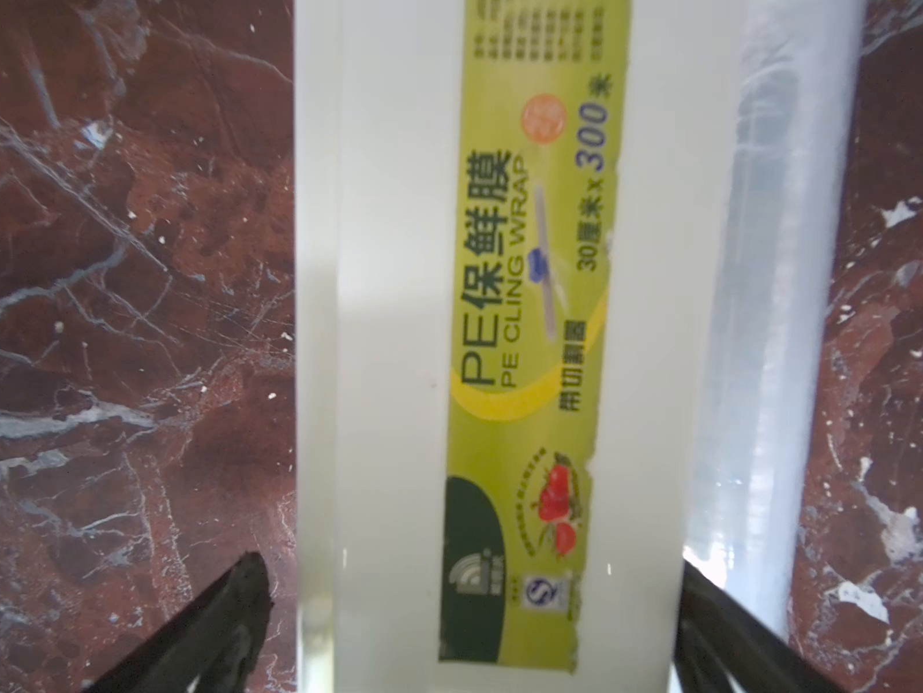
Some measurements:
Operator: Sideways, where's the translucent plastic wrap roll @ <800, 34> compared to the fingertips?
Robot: right by 12.7 centimeters
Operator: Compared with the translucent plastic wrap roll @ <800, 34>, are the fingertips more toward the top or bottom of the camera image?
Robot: bottom
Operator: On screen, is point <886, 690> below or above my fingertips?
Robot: below
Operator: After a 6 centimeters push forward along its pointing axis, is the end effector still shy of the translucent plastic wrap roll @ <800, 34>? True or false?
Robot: true
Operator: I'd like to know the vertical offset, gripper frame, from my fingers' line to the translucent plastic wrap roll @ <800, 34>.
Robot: up by 12.2 centimeters
